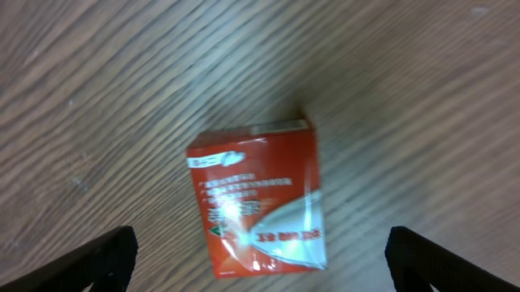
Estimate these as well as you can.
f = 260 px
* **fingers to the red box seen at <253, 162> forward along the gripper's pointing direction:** 5.3 centimeters
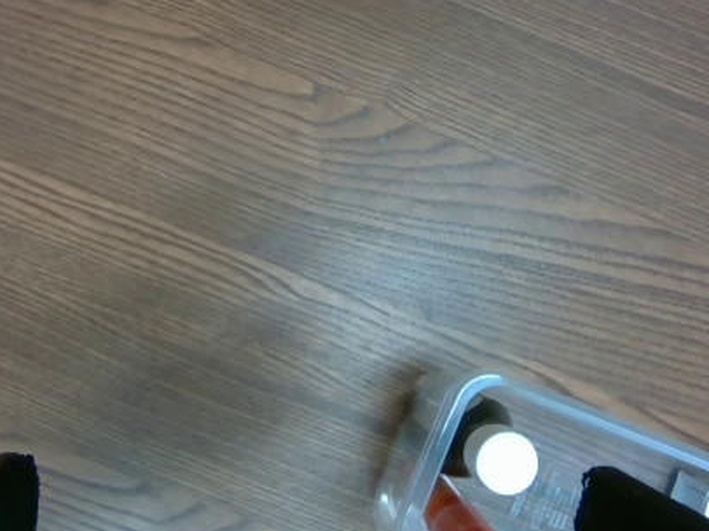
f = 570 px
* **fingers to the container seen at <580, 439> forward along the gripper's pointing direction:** 22.9 centimeters
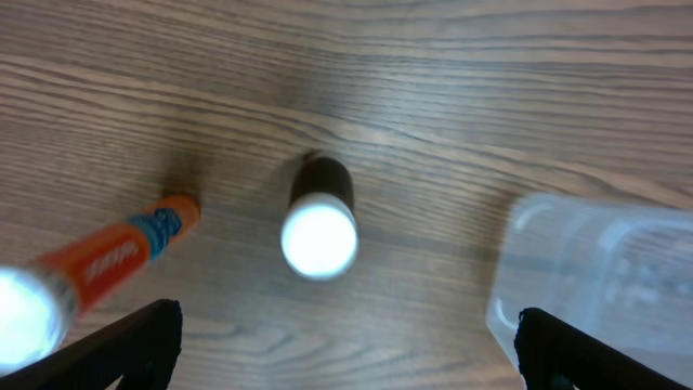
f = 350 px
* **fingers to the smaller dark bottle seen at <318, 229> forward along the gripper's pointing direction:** 4.2 centimeters
